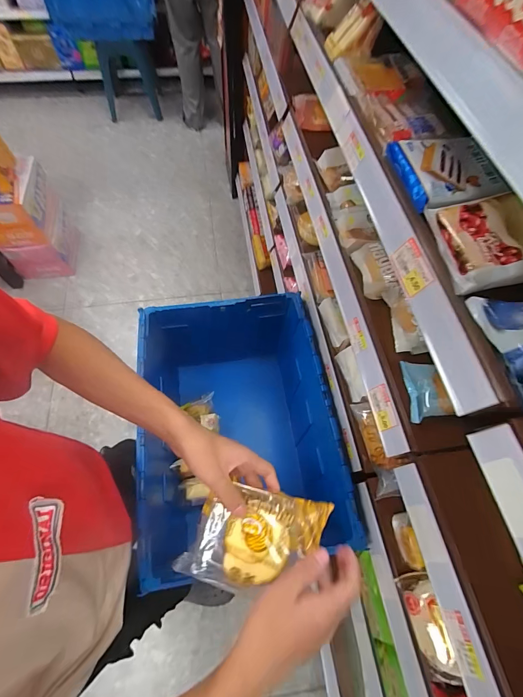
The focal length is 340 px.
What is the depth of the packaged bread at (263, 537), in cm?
40.3
